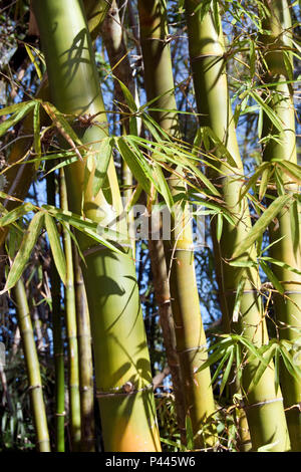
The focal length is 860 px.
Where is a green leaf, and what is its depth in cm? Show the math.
Position in the image: (87, 227)
Edges: (43, 205), (123, 253)
Size in the image = √((123 − 43)² + (253 − 205)²) = 93 px
Actual size ≈ 15.4 cm
Distance from the camera = focal length × actual size ÷ size in the image = 860 × 15.4 ÷ 93 = 142.4 cm
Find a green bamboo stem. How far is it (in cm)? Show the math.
Position in the image: (71, 325)
Edges: (61, 169), (77, 450)
Size in the image = √((77 − 61)² + (450 − 169)²) = 281 px
Actual size ≈ 94.3 cm
Distance from the camera = focal length × actual size ÷ size in the image = 860 × 94.3 ÷ 281 = 288.6 cm
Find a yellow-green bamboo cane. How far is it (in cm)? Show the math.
Position in the image: (56, 338)
Edges: (48, 166), (62, 451)
Size in the image = √((62 − 48)² + (451 − 166)²) = 285 px
Actual size ≈ 92.1 cm
Distance from the camera = focal length × actual size ÷ size in the image = 860 × 92.1 ÷ 285 = 277.9 cm
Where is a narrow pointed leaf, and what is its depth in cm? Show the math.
Position in the image: (56, 247)
Edges: (46, 213), (64, 284)
Size in the image = √((64 − 46)² + (284 − 213)²) = 73 px
Actual size ≈ 12.1 cm
Distance from the camera = focal length × actual size ÷ size in the image = 860 × 12.1 ÷ 73 = 142.5 cm
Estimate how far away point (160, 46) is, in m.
1.915
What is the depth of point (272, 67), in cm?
192.1
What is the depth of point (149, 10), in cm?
194.2
